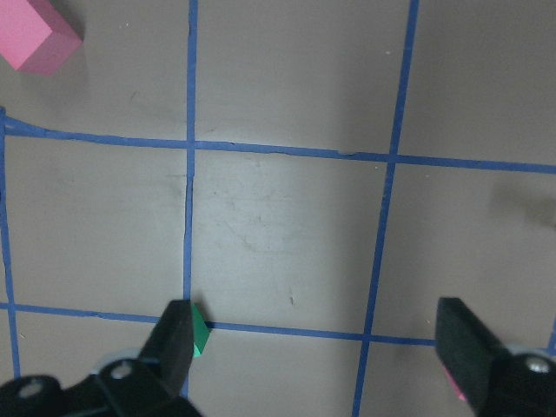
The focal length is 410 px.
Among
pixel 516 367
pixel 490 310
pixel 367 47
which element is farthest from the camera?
pixel 490 310

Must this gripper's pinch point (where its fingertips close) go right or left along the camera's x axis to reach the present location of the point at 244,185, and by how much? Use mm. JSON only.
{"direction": "left", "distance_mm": 60}

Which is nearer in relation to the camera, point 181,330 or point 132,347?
point 181,330

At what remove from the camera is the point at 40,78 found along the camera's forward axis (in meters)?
0.471

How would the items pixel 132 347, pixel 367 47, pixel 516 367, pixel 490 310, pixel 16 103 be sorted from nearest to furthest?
pixel 516 367, pixel 367 47, pixel 16 103, pixel 490 310, pixel 132 347

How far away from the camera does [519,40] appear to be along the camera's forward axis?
43.9cm

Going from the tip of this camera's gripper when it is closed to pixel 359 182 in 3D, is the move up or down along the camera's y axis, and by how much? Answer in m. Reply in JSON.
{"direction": "up", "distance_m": 0.069}

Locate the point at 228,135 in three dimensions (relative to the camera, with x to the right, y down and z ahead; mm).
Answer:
(-67, -84, 478)

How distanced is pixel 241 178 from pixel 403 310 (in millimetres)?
267

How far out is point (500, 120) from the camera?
1.510ft

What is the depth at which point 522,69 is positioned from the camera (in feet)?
1.463

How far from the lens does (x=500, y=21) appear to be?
43.5cm

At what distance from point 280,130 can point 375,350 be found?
1.026 ft

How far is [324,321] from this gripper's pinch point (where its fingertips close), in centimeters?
38.9

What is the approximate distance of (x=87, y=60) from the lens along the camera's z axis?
46.4 cm

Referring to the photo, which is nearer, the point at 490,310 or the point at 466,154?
the point at 466,154

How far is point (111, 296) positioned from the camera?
21.06 inches

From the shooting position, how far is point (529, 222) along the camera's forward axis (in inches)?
19.19

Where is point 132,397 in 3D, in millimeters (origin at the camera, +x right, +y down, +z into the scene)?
(-33, 41, 88)

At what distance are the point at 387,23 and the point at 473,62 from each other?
105mm

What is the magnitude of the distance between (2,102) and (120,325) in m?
0.313

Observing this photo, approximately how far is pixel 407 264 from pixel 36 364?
52.5 centimetres

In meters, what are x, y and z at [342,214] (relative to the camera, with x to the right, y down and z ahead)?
(0.070, 0.008, 0.495)

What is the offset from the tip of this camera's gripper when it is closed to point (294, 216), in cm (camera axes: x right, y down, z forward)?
(0.0, -2.7, 33.9)

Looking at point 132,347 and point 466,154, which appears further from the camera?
point 132,347

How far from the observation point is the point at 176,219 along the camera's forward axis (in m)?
0.505

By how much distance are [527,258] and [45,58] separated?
1.983ft
